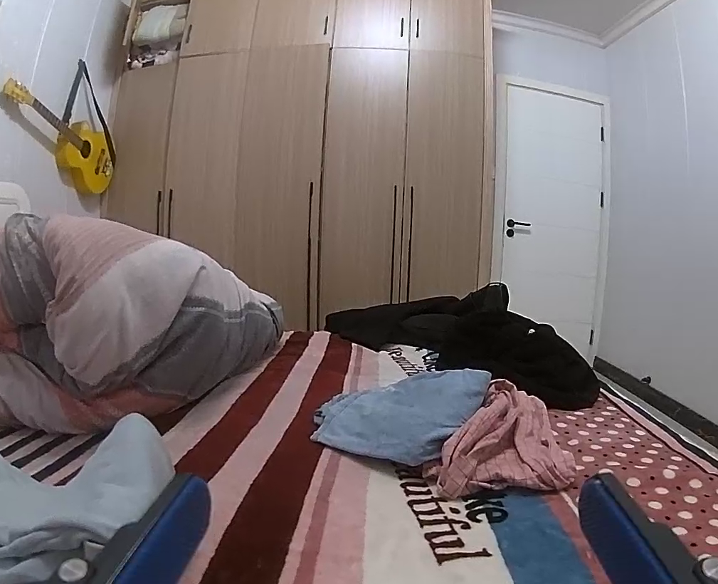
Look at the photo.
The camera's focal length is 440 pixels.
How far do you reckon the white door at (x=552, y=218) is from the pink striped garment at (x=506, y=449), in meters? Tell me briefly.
I get 2.585m.
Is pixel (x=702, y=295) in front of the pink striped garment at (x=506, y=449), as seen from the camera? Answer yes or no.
no
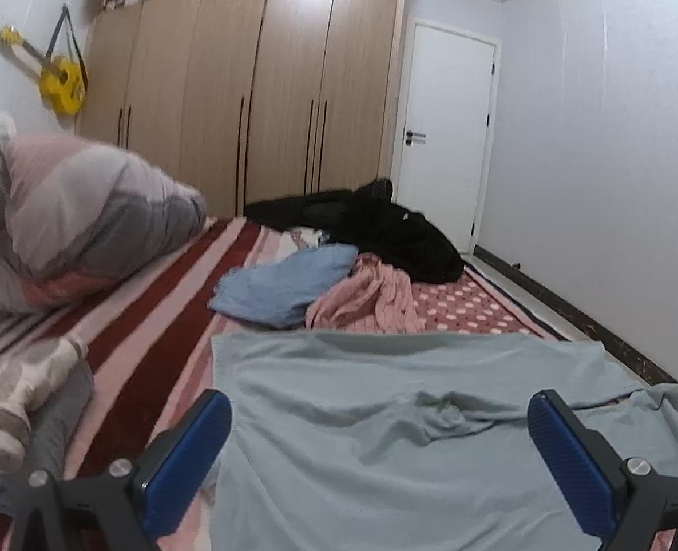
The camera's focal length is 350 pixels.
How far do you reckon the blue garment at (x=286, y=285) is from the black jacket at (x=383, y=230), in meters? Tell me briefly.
I get 0.371m.
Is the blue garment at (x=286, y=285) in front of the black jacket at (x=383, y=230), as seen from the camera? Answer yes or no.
yes
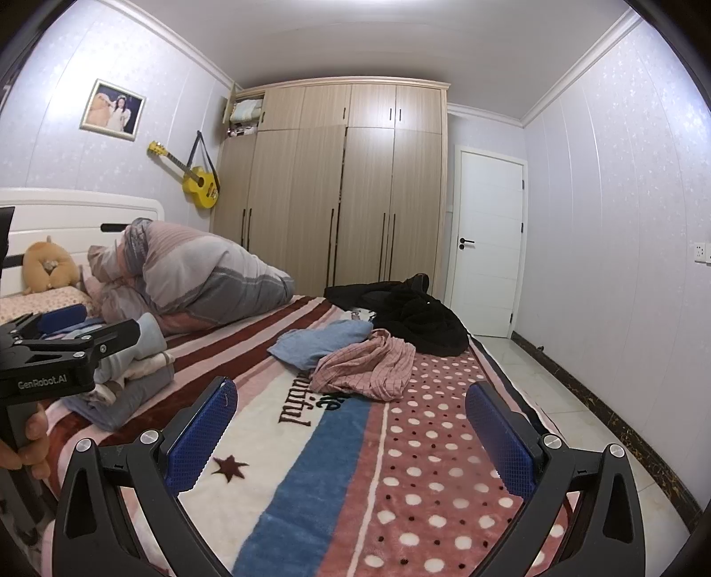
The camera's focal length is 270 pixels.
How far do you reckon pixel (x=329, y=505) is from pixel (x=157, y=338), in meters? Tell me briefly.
I get 0.403m.
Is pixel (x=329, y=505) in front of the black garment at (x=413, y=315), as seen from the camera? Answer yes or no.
yes
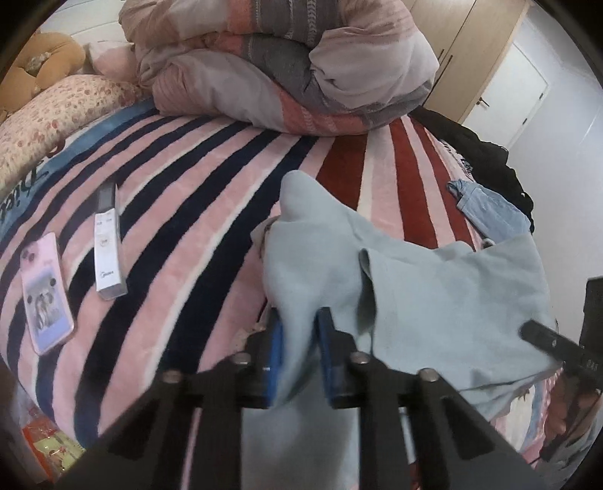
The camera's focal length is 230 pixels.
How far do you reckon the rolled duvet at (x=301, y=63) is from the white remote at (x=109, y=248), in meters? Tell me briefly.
I get 0.386m.
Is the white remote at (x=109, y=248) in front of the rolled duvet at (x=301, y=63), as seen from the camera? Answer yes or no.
yes
